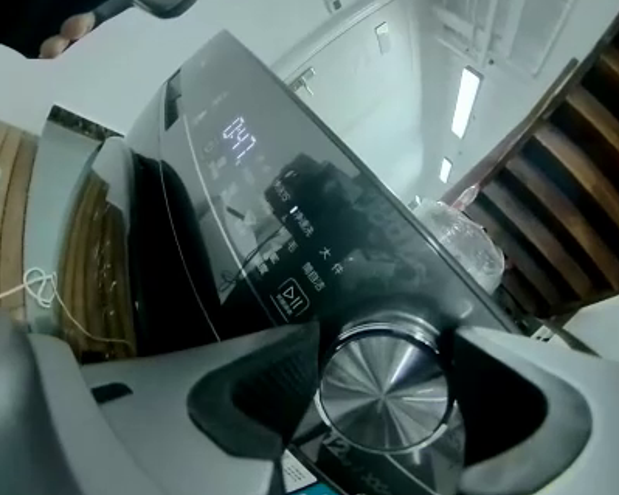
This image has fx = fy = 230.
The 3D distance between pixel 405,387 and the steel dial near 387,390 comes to 0.7 centimetres.
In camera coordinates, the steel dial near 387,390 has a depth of 8.1 centimetres.
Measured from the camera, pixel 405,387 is 7.9 centimetres away.
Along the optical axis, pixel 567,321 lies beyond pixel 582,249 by 31.2 centimetres.
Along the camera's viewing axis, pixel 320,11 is 102.9 centimetres out.
